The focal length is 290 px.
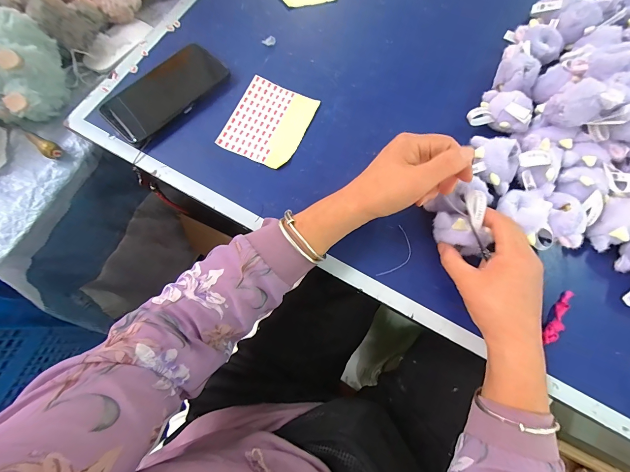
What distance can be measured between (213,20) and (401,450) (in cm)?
64.7

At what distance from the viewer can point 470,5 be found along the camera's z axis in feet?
1.53

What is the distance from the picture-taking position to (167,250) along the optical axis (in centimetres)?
64.7

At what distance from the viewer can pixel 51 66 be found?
0.40 m

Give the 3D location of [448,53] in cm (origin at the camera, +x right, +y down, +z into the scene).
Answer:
(20.3, -27.9, 44.4)

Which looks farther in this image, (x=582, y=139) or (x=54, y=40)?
(x=54, y=40)

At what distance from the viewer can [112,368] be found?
23.0 centimetres

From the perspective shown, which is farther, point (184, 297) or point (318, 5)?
point (318, 5)

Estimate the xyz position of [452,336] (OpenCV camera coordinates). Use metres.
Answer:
(0.154, 0.113, 0.326)

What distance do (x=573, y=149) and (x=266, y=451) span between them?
496 millimetres

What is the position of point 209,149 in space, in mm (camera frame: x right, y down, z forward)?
(-139, -115, 385)

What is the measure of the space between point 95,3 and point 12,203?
32.5 cm

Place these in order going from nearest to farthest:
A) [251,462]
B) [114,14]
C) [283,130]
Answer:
[251,462], [283,130], [114,14]

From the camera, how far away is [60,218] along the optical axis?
1.312 feet

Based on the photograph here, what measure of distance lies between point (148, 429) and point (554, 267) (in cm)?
46.4

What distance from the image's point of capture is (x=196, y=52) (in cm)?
41.5

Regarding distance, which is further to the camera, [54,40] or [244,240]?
[54,40]

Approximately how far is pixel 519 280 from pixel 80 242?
0.58m

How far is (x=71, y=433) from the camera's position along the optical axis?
0.19m

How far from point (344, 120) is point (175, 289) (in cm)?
30.0

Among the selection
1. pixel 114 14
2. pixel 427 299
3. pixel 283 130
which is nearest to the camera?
pixel 427 299

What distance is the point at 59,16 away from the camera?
410 millimetres

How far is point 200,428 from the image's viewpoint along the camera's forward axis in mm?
353
